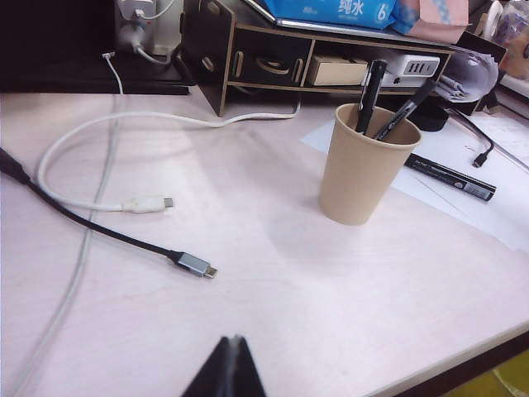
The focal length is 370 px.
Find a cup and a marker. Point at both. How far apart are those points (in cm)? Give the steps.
Cup: at (361, 170), depth ≈ 31.0 cm
Marker: at (450, 175), depth ≈ 45.1 cm
Gap across the image ≈ 14.0 cm
Depth gap = 45.1 - 31.0 = 14.1 cm
Total distance = sqrt(gap across the image^2 + depth gap^2) = sqrt(14.0^2 + 14.1^2) = 19.9 cm
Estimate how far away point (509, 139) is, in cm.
62.5
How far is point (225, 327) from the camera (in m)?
0.242
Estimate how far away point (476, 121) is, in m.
0.665
